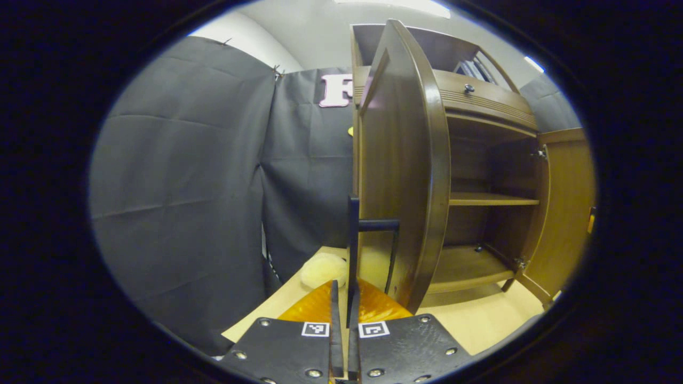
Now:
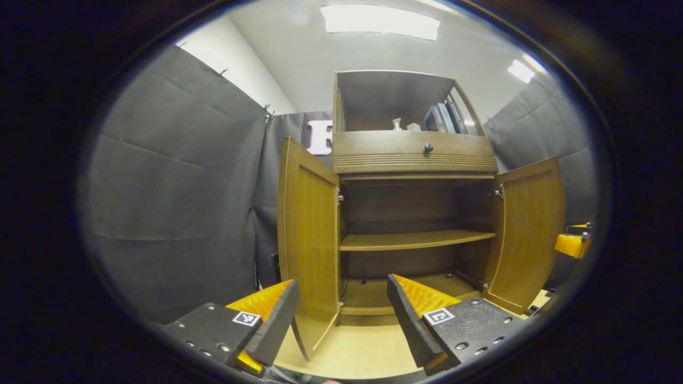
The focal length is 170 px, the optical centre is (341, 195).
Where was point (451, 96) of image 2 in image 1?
[477, 58]
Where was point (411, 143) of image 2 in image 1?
[447, 82]
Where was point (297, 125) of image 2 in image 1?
[310, 81]
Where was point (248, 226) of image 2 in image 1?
[255, 185]
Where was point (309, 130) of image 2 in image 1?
[323, 84]
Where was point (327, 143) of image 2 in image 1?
[344, 95]
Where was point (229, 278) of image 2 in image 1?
[235, 246]
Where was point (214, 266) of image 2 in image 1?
[218, 234]
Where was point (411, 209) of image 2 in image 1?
hidden
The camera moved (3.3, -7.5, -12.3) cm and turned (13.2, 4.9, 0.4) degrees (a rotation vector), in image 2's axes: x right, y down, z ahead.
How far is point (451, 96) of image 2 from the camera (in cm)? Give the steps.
In image 1: (477, 58)
Lens distortion: too large to triangulate
Estimated depth ≈ 66.4 cm
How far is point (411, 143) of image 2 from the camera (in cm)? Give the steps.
In image 1: (447, 82)
Lens distortion: too large to triangulate
Estimated depth ≈ 50.6 cm
